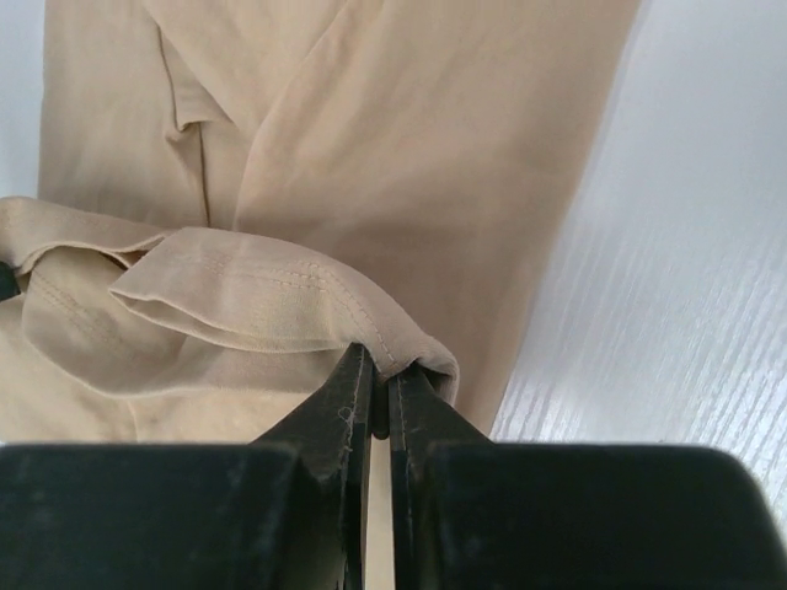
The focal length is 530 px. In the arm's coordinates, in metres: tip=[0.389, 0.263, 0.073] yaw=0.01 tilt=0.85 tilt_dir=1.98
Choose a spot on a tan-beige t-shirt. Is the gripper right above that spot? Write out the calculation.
Tan-beige t-shirt: pixel (421, 111)
Going straight down, the gripper lands at: (439, 328)
Error right in the picture ≈ -0.006 m
Error up in the picture ≈ 0.077 m
Picture right, in the arm's axes = (cos(yaw), sin(yaw)) = (cos(0.01), sin(0.01)) = (1.000, 0.010)
Picture up, in the arm's axes = (-sin(yaw), cos(yaw)) = (-0.010, 1.000)
Move = error right * picture right + error up * picture up = -0.006 * (1.000, 0.010) + 0.077 * (-0.010, 1.000) = (-0.007, 0.077) m
New position = tip + move = (0.389, 0.263) + (-0.007, 0.077) = (0.382, 0.340) m
Length of the move = sqrt((-0.007)^2 + 0.077^2) = 0.077 m
Lined up (within 0.02 m)? 0.077 >= 0.02, so no
